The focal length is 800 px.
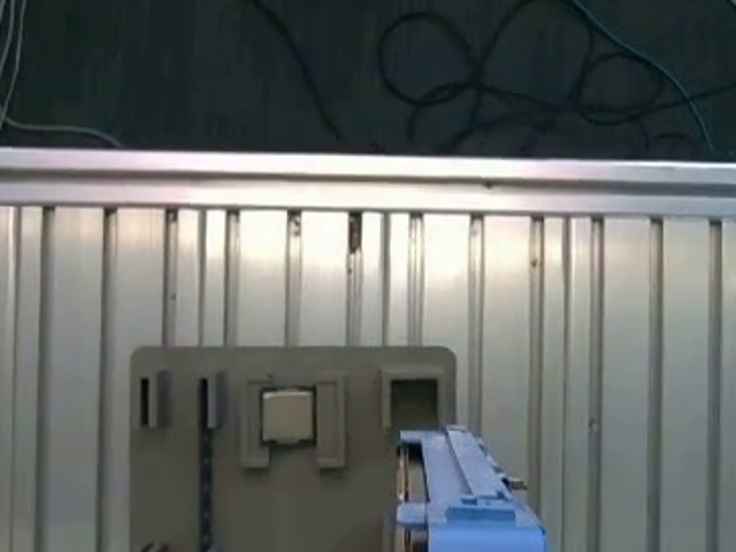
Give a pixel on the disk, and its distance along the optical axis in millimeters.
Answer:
[468,526], 124 millimeters

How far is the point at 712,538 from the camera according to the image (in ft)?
1.669

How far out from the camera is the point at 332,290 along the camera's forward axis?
0.527 meters

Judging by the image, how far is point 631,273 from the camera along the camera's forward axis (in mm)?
523

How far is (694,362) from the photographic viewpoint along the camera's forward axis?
51.7cm

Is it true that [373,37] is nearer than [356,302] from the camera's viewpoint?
No

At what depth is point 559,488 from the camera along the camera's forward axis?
51.3 cm

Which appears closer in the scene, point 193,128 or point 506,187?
point 506,187

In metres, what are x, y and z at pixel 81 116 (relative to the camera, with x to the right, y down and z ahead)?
(-0.486, -0.271, 1.405)

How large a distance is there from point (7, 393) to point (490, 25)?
110.6cm

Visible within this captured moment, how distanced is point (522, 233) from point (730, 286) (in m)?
0.144

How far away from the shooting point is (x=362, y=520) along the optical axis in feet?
1.662

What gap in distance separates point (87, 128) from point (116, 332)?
972mm

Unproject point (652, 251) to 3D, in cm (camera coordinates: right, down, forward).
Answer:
(19.0, -1.6, 52.6)

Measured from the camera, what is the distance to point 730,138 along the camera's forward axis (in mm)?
1373

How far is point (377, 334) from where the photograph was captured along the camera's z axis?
1.716 feet

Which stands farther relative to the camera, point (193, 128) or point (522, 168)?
point (193, 128)

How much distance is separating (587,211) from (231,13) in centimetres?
104.7
